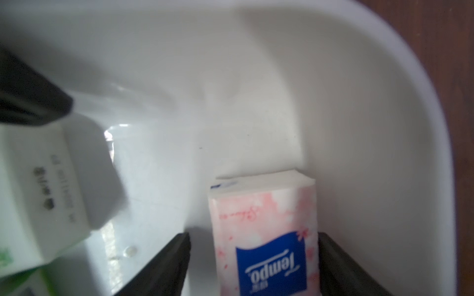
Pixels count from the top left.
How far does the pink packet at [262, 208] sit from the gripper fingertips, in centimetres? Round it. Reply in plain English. From the fingertips, the distance to the pink packet at [262, 208] comes to 3 centimetres.
